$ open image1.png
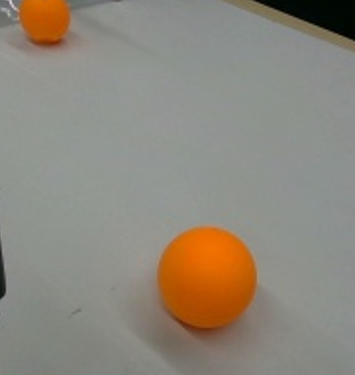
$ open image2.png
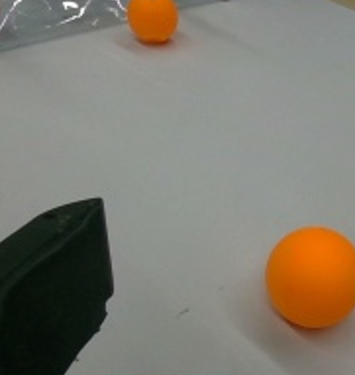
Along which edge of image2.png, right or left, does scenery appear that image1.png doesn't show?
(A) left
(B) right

A

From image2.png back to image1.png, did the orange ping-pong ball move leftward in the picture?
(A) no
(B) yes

B

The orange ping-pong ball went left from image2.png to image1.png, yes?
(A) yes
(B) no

A

